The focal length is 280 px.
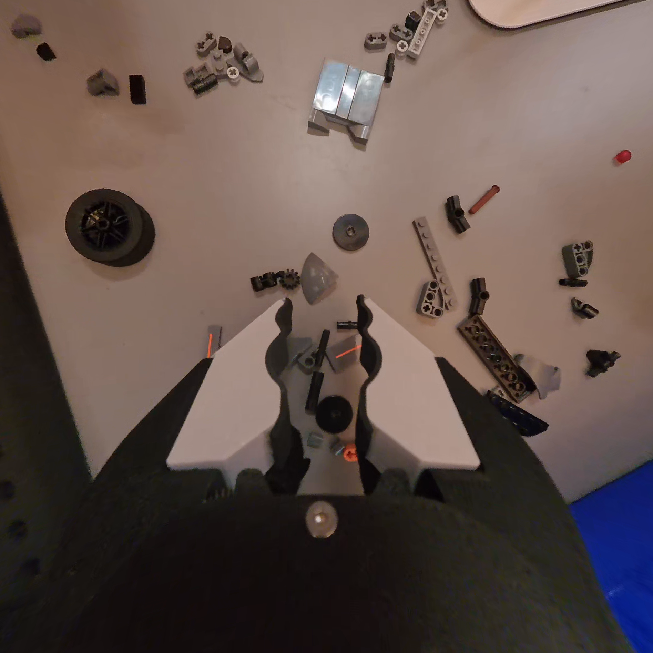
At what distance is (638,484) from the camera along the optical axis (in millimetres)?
180

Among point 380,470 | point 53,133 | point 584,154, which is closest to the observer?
point 380,470

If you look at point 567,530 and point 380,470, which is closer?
point 567,530

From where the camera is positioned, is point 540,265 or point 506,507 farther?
point 540,265

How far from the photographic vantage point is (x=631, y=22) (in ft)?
0.66

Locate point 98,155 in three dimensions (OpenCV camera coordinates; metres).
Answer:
(-0.142, -0.107, 0.173)

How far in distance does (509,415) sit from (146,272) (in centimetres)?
25.0

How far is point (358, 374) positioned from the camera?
0.598 ft

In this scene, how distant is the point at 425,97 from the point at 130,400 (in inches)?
10.90

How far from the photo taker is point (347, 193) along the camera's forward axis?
184 mm

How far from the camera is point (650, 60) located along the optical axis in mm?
202

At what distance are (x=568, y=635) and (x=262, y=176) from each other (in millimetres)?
213

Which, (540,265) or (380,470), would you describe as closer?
(380,470)

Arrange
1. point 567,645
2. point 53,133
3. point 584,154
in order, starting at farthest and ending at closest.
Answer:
1. point 584,154
2. point 53,133
3. point 567,645

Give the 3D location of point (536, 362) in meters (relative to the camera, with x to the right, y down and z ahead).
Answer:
(0.138, 0.023, 0.182)

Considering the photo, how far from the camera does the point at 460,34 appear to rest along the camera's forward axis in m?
0.19

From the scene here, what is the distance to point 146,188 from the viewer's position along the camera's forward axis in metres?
0.17

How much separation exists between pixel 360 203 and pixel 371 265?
0.04 metres

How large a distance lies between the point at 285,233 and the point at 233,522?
16.3 centimetres

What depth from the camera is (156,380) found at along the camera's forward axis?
0.565ft

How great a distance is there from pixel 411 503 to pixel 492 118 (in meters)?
0.25

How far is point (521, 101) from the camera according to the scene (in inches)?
7.65

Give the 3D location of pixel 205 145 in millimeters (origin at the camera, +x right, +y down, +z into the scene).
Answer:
(-77, -116, 178)
